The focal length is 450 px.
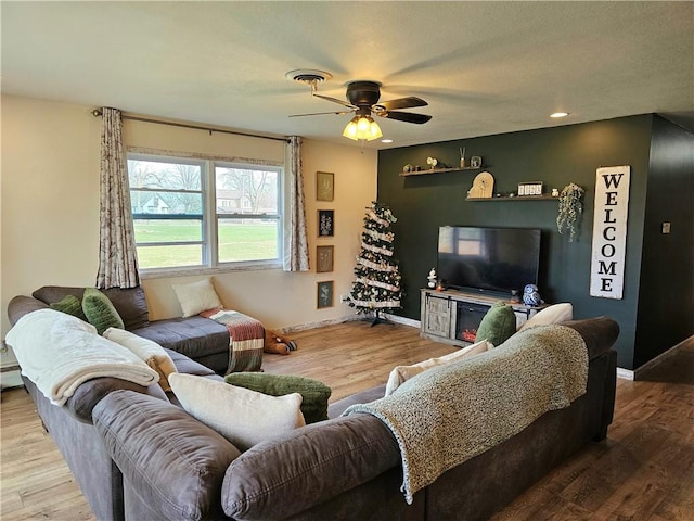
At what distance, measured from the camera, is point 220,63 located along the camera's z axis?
2924 millimetres

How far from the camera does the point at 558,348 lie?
2467 millimetres

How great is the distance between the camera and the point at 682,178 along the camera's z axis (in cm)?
487

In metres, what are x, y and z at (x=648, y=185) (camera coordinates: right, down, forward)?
(2.83, -0.71, 4.23)

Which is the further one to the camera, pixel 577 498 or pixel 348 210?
pixel 348 210

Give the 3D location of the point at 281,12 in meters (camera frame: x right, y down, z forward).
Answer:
(-0.32, -1.20, 2.19)

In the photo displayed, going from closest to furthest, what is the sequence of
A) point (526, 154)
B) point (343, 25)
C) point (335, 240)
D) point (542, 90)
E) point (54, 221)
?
point (343, 25)
point (542, 90)
point (54, 221)
point (526, 154)
point (335, 240)

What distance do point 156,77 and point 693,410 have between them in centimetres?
487

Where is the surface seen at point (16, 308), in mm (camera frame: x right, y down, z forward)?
(-2588, 378, 3539)

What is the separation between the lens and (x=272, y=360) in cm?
477

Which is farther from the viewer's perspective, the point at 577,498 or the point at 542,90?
the point at 542,90

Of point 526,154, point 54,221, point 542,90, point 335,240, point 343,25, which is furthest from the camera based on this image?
point 335,240

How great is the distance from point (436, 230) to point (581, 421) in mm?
3601

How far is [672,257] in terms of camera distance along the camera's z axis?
15.9ft

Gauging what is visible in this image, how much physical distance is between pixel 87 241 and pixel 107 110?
1247 millimetres

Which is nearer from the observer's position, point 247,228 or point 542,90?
point 542,90

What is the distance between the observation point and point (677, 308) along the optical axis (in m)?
5.14

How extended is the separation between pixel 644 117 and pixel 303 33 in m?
3.48

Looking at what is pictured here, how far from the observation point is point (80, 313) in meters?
3.63

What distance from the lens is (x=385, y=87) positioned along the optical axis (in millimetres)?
3418

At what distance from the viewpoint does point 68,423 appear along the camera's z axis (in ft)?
7.41

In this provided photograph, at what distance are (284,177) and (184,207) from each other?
1317mm

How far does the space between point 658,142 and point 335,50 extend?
346cm
